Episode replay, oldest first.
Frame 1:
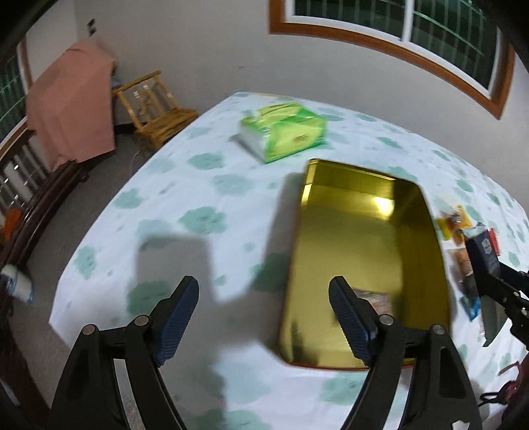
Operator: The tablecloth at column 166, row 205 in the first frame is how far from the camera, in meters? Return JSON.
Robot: {"result_m": 0.27}
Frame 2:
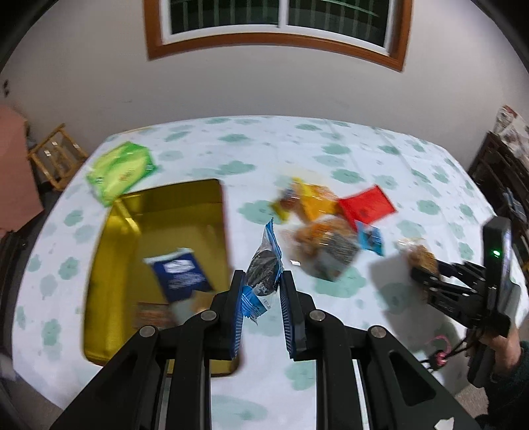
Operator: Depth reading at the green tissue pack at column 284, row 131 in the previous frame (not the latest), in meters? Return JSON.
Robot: {"result_m": 0.30}
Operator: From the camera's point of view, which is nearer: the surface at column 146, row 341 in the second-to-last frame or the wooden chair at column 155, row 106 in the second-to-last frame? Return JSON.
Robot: {"result": "surface at column 146, row 341 in the second-to-last frame"}
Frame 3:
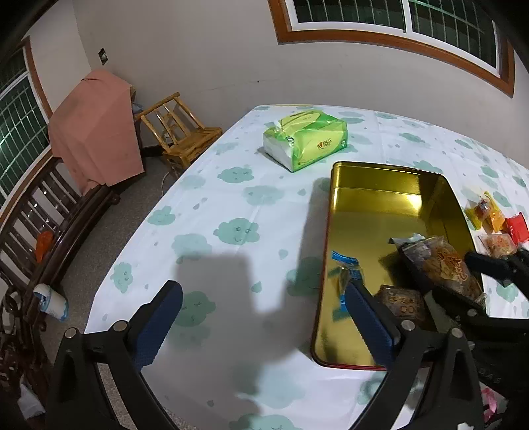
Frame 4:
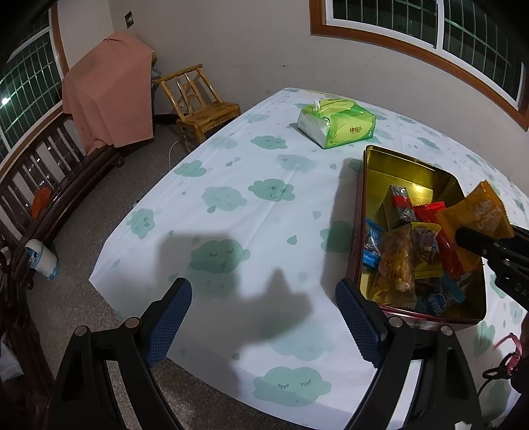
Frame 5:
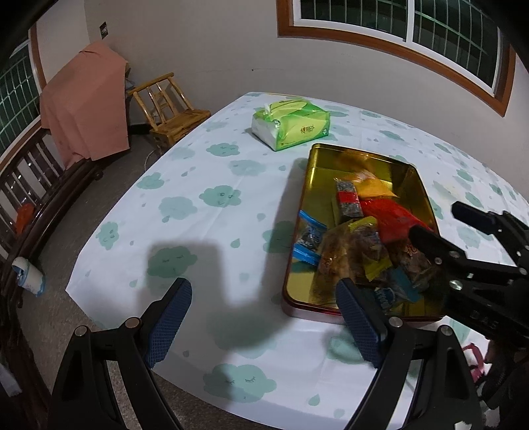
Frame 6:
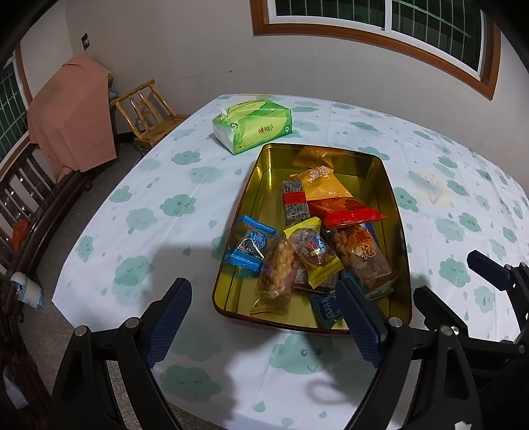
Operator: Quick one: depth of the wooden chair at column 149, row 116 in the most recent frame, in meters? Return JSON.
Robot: {"result_m": 1.28}
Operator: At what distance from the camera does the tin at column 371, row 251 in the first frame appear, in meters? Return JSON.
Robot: {"result_m": 0.23}
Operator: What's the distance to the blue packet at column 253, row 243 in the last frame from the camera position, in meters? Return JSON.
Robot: {"result_m": 0.21}
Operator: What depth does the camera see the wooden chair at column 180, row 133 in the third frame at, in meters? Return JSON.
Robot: {"result_m": 1.44}
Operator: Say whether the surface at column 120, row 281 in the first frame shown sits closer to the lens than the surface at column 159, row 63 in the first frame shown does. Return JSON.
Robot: {"result": true}
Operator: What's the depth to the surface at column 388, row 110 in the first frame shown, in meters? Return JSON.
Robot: {"result_m": 0.88}
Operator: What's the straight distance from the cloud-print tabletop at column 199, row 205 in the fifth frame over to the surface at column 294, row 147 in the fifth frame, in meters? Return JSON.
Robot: {"result_m": 0.21}
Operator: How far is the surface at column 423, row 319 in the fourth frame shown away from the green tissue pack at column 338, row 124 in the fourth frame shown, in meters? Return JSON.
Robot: {"result_m": 0.32}
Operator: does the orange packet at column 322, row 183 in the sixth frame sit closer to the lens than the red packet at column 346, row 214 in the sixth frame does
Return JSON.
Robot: {"result": false}
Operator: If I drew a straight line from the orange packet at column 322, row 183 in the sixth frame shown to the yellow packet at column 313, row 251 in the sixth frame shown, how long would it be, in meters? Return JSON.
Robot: {"result_m": 0.11}
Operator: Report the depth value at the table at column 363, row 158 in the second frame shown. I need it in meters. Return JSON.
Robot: {"result_m": 0.41}
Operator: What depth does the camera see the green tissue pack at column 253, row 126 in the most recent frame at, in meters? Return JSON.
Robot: {"result_m": 0.33}
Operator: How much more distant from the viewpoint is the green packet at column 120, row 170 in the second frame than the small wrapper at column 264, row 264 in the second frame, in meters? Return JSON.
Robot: {"result_m": 0.18}
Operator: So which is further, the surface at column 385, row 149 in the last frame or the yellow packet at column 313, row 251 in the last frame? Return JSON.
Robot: {"result": "surface at column 385, row 149 in the last frame"}
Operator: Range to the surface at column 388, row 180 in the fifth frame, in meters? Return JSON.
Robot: {"result_m": 0.29}
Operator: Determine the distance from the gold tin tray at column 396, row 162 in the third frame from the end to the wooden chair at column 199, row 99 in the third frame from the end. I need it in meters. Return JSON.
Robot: {"result_m": 1.50}
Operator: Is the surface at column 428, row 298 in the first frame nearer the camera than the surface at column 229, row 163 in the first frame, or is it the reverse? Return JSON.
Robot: {"result": "surface at column 428, row 298 in the first frame"}
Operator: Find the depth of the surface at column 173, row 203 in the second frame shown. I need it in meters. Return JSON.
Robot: {"result_m": 0.29}
